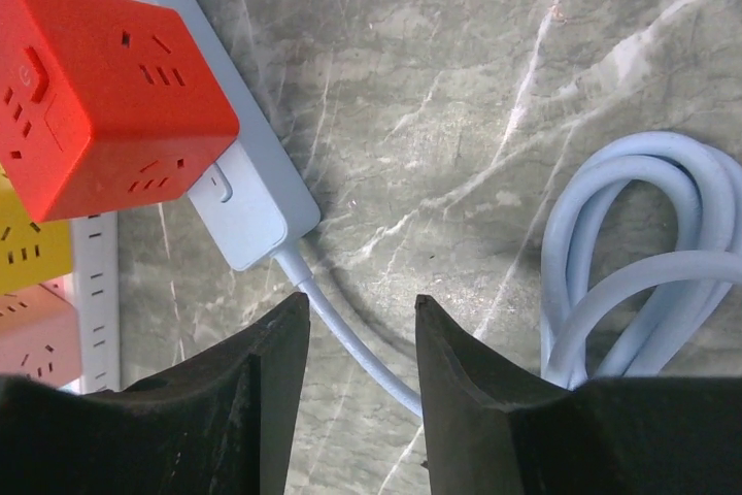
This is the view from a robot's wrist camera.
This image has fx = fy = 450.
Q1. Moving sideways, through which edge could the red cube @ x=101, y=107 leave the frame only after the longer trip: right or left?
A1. Right.

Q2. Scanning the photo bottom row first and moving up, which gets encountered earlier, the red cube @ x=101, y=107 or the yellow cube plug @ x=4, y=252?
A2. The yellow cube plug.

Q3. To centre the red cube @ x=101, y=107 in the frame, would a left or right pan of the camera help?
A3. Left.

